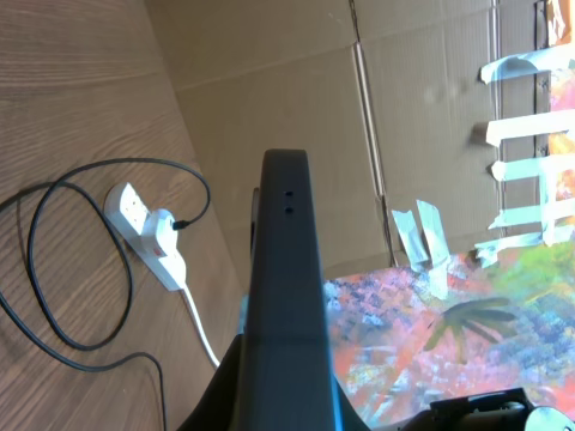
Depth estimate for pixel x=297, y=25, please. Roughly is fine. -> 88 cm
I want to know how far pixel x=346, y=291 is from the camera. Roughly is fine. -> 116 cm
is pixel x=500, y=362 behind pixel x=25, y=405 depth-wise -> Yes
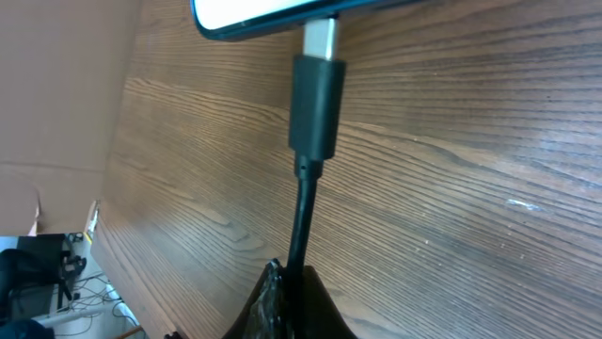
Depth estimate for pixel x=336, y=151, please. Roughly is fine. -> 32 cm
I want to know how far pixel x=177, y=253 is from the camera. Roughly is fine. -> 49 cm
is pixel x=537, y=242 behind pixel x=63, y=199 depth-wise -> No
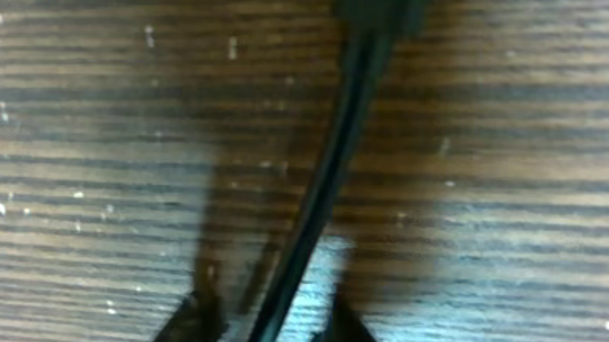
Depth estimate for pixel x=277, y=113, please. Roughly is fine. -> 8 cm
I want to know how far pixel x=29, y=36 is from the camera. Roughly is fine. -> 8 cm
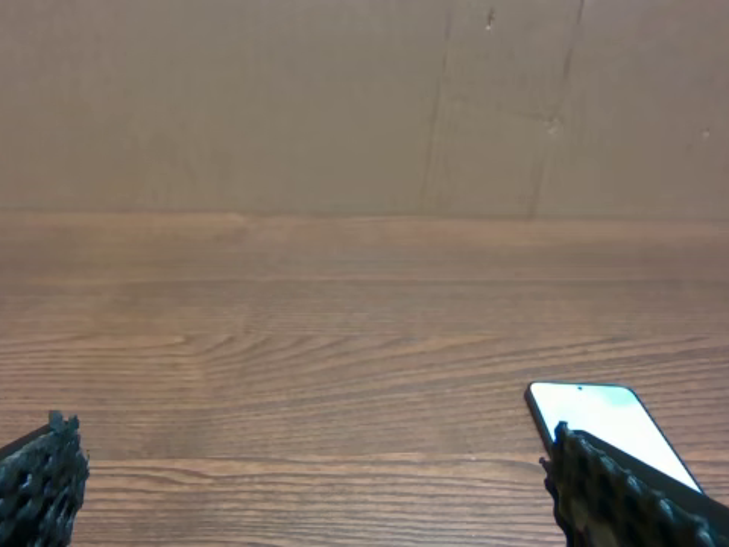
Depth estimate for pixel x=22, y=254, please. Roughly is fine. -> 48 cm
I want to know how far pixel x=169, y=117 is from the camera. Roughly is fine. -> 54 cm
